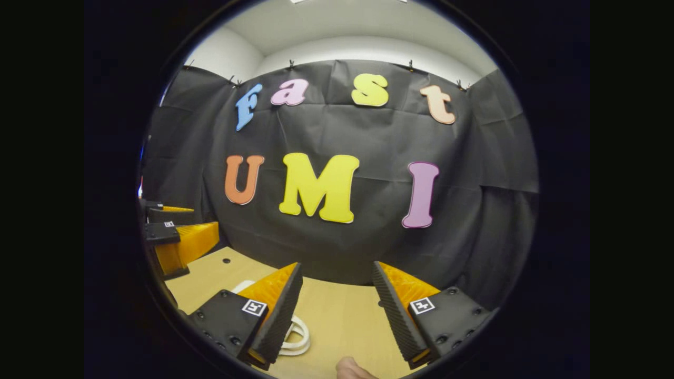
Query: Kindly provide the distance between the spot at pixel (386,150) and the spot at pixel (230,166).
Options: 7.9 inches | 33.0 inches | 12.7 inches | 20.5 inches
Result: 33.0 inches
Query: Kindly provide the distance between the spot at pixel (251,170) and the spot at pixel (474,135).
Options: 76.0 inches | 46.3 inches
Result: 46.3 inches
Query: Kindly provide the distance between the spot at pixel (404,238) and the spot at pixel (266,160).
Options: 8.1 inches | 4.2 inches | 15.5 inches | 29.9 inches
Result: 29.9 inches
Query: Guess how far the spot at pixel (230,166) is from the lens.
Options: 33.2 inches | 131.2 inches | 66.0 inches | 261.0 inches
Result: 33.2 inches
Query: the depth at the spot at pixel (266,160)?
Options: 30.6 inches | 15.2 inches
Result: 30.6 inches
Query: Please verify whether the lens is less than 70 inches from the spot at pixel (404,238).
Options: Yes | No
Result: Yes
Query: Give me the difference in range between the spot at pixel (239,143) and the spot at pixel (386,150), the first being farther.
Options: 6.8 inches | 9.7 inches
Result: 6.8 inches
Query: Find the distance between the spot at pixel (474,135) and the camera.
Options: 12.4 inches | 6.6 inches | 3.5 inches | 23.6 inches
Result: 23.6 inches
